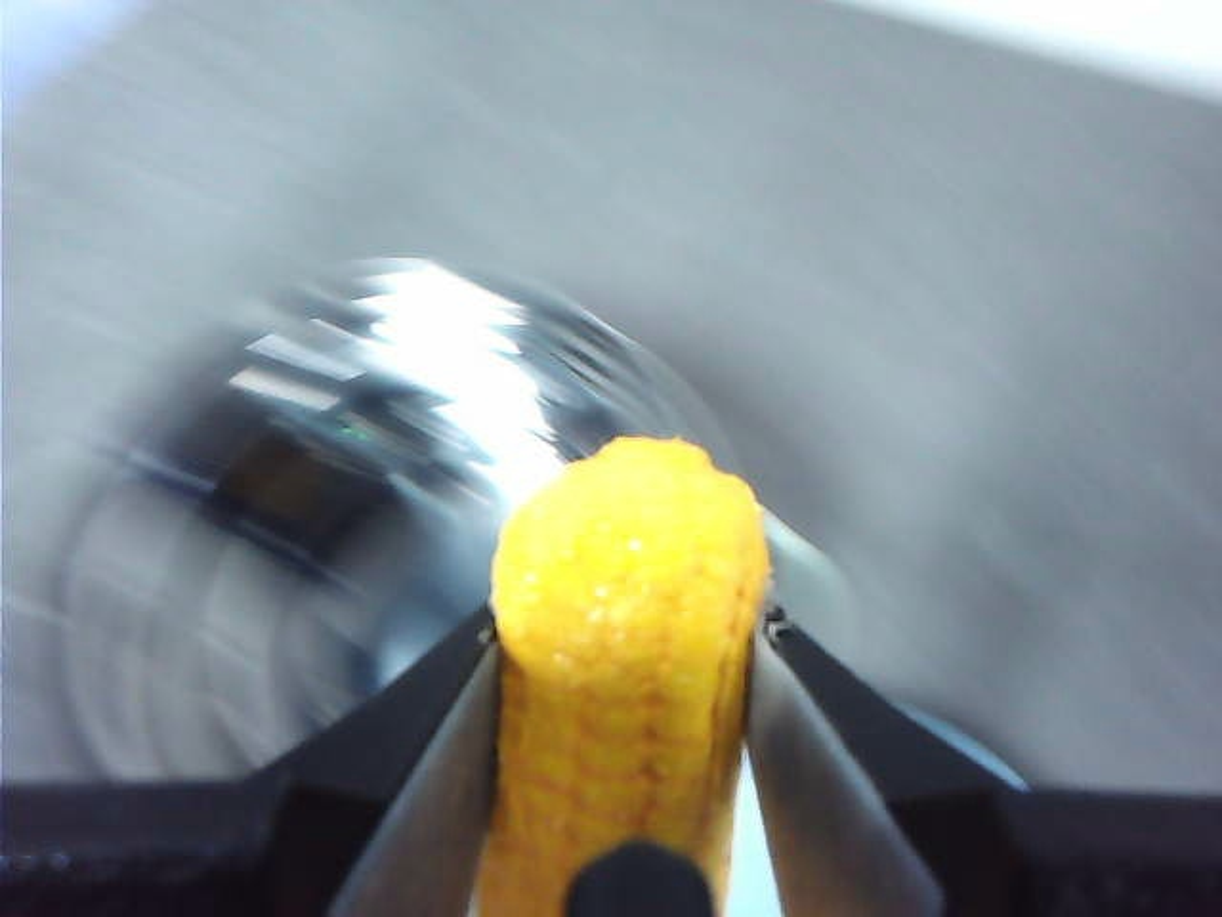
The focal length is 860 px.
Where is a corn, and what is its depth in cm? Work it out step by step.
Position in the image: (631, 574)
Edge pixels: (503, 674), (743, 686)
Apparent size = sqrt((743 - 503)^2 + (686 - 674)^2) = 240 px
Real size: about 3.1 cm
Distance = focal length * real size / apparent size = 860 * 3.1 / 240 = 11.1 cm
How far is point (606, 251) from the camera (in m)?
0.511
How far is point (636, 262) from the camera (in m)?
0.505
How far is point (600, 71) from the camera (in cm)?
57.7
